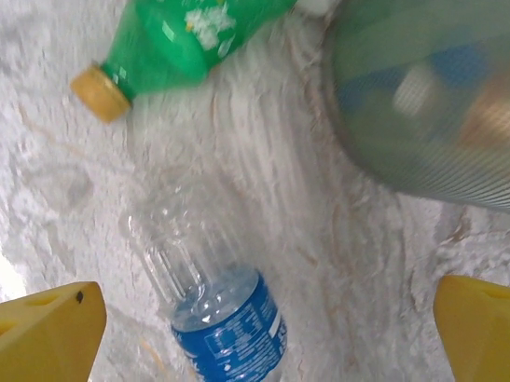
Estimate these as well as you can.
Query: If the yellow cap at (103,94) started tipping sideways toward the blue label at (223,331), which side of the yellow cap at (103,94), left or right as the camera sees it, would need a brace?
Result: Right
Query: In a Cartesian frame with y pointing up over the image, would subtracting the y of the yellow cap at (103,94) from the y of the blue label at (223,331) give a positive or negative number?
Result: Negative
Query: Between the blue label at (223,331) and the yellow cap at (103,94), which would max() with key set to pixel x return, the blue label at (223,331) or the yellow cap at (103,94)?
Result: The blue label
Query: If the gripper ignored the item closer to the image's bottom edge, which of the yellow cap at (103,94) or the blue label at (223,331) would it pick?
Result: The yellow cap
